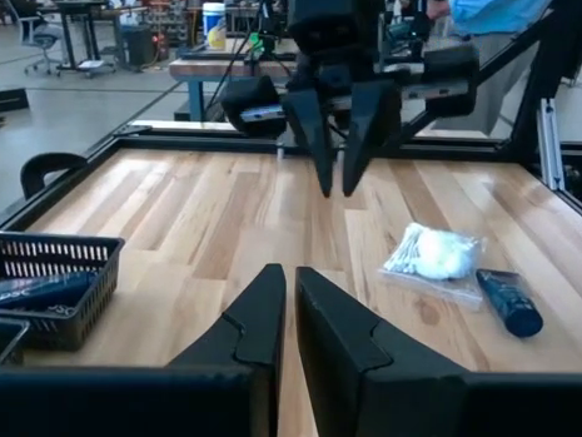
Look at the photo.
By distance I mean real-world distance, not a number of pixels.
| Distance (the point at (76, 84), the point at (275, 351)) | 547.8 cm. |
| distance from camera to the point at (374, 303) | 40.3 cm. |
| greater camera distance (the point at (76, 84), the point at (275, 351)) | The point at (76, 84). |
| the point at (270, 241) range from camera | 49.5 cm. |
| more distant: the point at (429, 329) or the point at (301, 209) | The point at (301, 209). |
